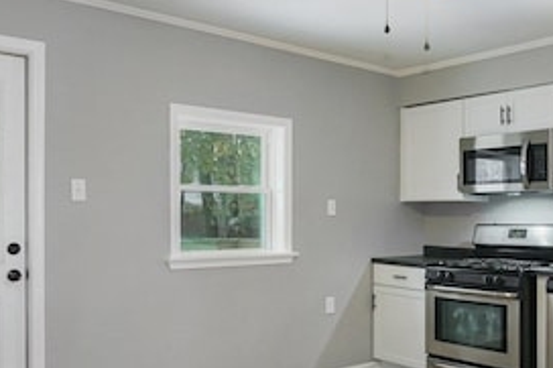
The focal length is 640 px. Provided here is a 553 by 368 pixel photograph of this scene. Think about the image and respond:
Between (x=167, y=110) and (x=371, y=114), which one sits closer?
(x=167, y=110)

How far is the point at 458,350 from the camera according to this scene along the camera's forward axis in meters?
4.13

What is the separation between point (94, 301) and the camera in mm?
3767

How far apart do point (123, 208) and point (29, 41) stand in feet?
3.35

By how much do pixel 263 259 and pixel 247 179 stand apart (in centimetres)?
57

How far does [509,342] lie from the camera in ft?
12.5

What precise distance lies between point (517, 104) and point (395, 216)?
4.58 feet

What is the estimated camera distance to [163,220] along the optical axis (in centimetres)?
405

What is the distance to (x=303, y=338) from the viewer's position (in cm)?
460

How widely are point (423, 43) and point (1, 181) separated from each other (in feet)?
9.32

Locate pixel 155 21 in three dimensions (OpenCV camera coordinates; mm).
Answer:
(-714, -980, 4084)

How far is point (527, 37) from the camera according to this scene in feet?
14.0

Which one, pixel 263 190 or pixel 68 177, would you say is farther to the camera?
pixel 263 190

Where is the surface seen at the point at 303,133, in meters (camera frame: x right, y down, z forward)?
(0.22, -0.36, 4.73)

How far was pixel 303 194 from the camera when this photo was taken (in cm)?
469

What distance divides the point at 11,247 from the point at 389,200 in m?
2.85

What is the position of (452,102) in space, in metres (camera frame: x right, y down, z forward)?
(1.36, -0.62, 4.84)

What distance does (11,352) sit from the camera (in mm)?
3581

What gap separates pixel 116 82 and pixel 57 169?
624 mm

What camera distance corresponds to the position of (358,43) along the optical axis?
456cm
